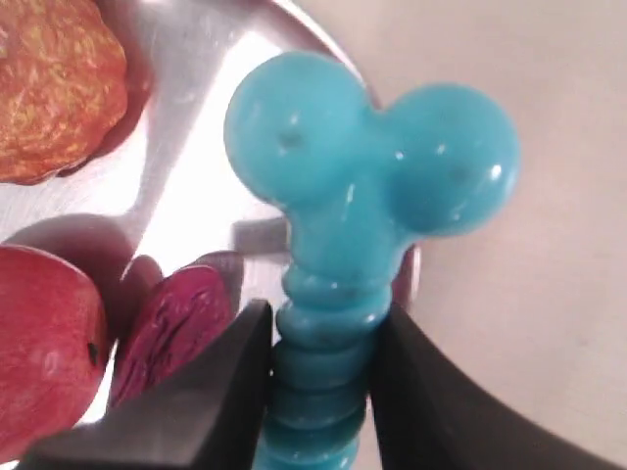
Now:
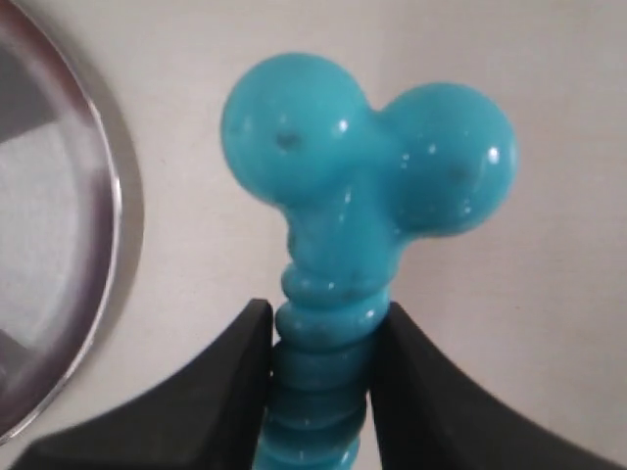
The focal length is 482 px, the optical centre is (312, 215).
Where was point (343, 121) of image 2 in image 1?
moved
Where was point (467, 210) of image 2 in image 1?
moved
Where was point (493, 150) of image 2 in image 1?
moved
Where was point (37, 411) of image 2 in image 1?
out of view
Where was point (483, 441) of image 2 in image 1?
on the gripper
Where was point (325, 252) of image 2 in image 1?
moved
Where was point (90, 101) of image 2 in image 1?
hidden
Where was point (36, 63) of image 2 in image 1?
hidden
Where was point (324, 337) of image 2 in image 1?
moved
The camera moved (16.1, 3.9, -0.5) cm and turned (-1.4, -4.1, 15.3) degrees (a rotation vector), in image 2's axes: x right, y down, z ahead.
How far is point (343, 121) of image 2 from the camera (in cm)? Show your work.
In image 1: it moved, so can't triangulate
Depth by eye ≈ 8.8 cm
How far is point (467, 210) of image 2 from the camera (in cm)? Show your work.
In image 1: it moved, so can't triangulate
Depth by eye ≈ 9.1 cm
